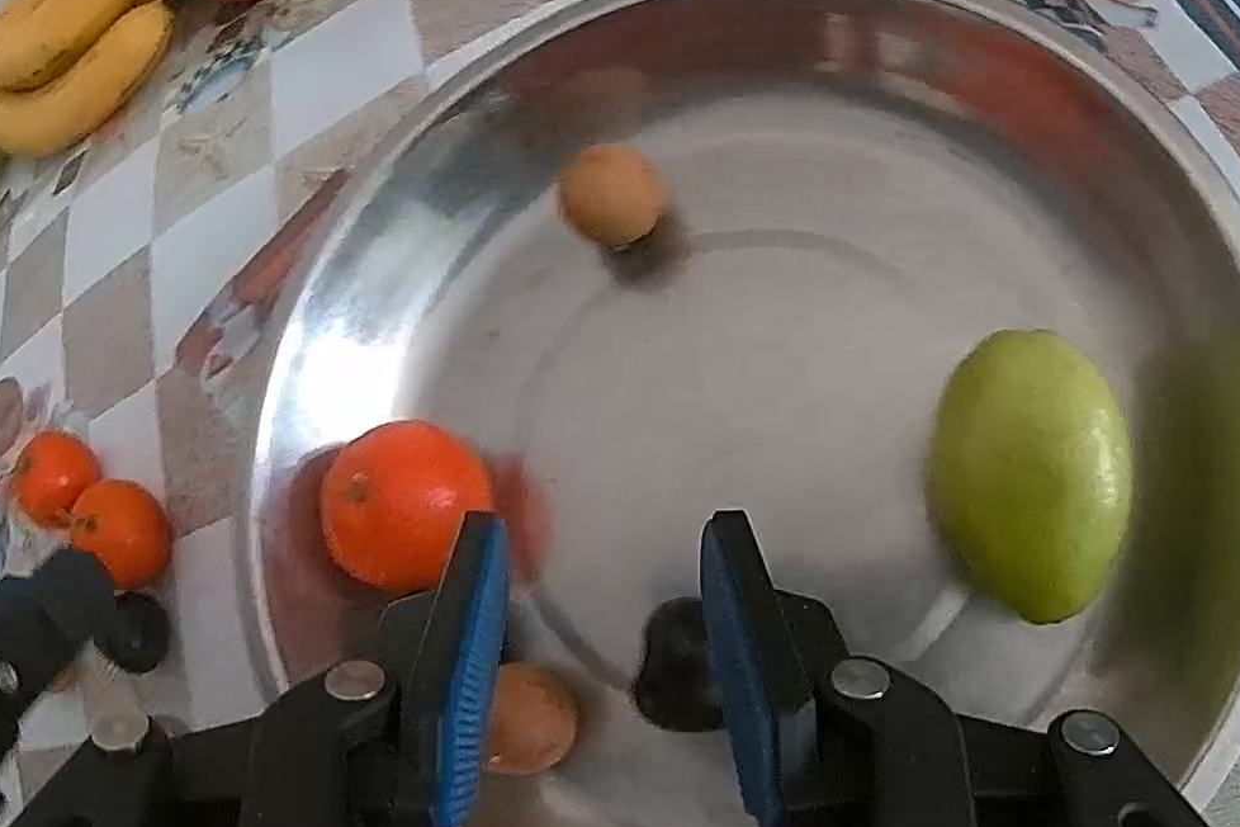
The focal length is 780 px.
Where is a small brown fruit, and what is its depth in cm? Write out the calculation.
Position in the image: (611, 209)
Edges: (573, 157), (652, 236)
Span in the image = √((652 − 573)² + (236 − 157)²) = 112 px
True span ≈ 2.7 cm
Depth = focal length × true span / span in the image = 780 × 2.7 / 112 = 18.8 cm
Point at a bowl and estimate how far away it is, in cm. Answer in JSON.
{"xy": [1236, 277], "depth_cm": 11.1}
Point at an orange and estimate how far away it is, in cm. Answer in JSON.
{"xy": [406, 505], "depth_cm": 15.8}
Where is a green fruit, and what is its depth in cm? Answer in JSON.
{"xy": [1033, 473], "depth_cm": 11.3}
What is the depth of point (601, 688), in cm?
16.0
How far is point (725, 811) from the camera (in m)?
0.14
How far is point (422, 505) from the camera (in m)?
0.16
